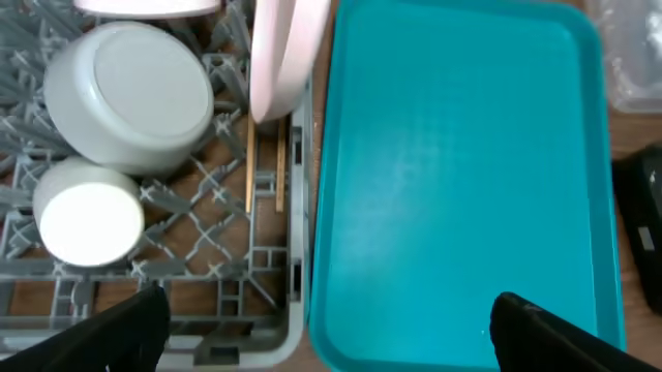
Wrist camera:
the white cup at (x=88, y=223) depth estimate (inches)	8.5
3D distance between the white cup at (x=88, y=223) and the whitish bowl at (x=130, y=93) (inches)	3.6
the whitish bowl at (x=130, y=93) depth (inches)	9.2
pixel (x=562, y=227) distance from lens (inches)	13.8
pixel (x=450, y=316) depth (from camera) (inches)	12.8
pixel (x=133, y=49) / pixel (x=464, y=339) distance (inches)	14.8
